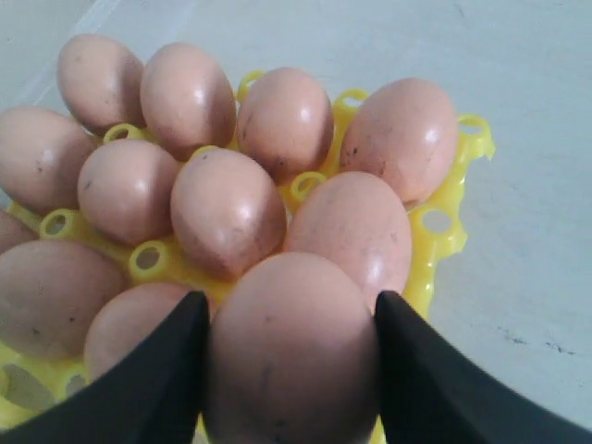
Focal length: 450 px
When the brown egg at (291, 352) and the tray at (444, 223) are compared by distance to the camera, the closer is the brown egg.
Measured from the camera, pixel (326, 156) is 20 cm away.
Out of pixel (15, 343) and pixel (404, 72), the one further from the camera is pixel (404, 72).
